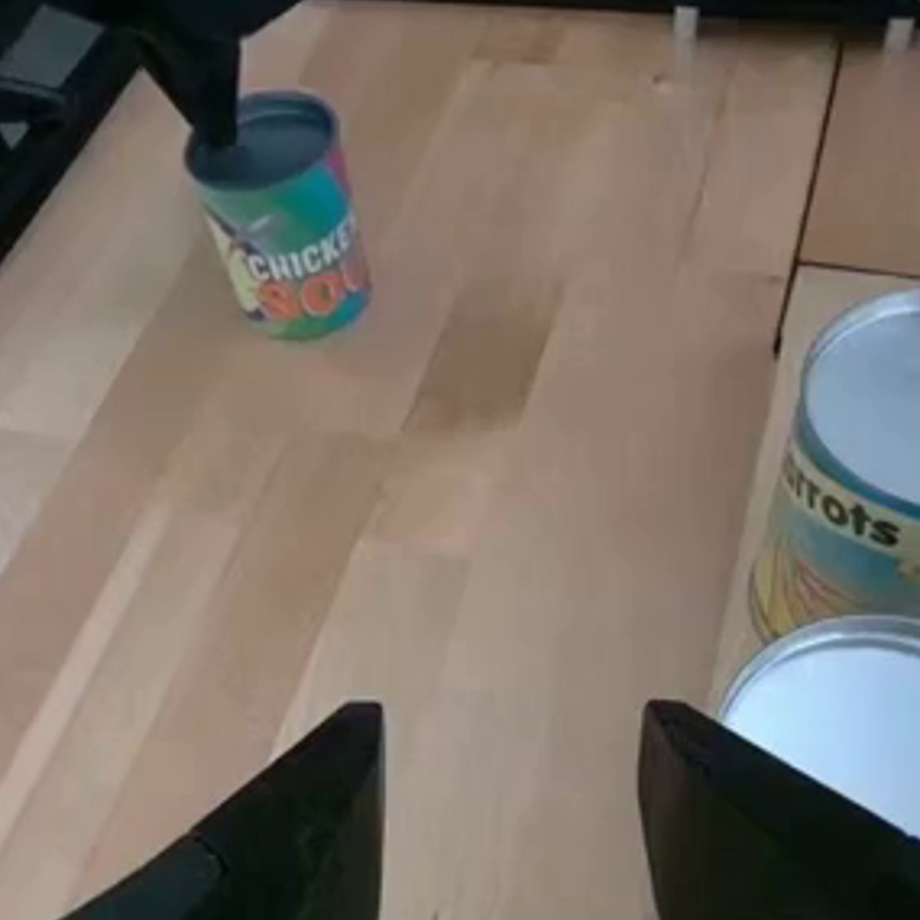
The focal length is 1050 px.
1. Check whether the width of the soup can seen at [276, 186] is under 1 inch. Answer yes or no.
No
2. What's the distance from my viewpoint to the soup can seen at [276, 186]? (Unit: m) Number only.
0.416
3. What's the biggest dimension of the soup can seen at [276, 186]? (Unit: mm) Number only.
104
